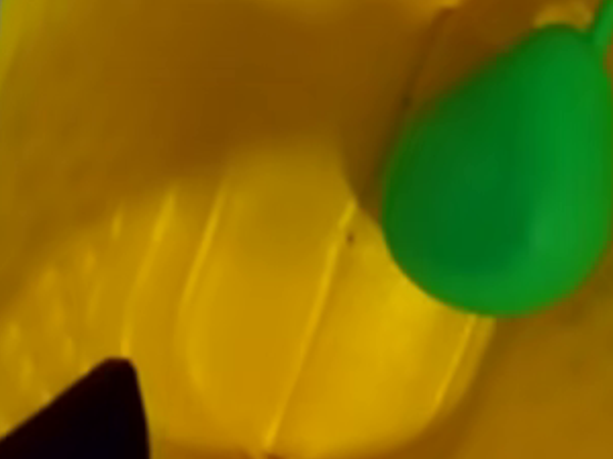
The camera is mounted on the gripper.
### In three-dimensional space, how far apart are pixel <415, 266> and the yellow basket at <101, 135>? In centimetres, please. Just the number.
8.7

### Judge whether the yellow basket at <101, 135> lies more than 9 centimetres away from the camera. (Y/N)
Y

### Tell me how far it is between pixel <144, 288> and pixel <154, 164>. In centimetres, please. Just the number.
4.1

